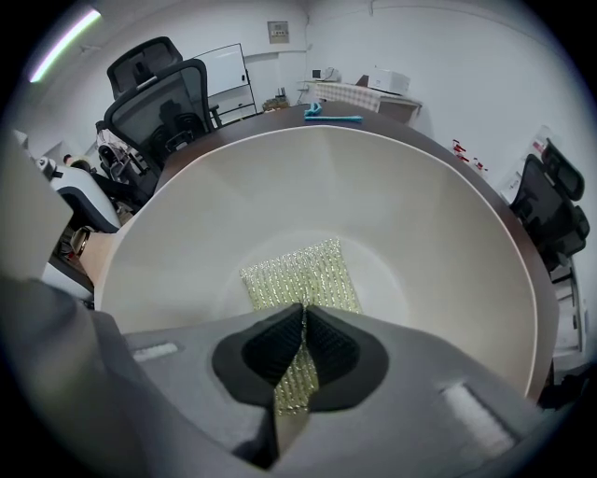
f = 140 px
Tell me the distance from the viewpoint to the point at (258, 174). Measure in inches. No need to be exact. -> 5
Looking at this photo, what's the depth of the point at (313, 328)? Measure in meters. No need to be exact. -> 0.09
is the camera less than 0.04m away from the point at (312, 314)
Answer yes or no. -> No.
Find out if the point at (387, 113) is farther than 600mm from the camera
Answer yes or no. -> Yes.
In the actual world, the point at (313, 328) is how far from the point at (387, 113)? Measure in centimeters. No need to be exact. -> 215
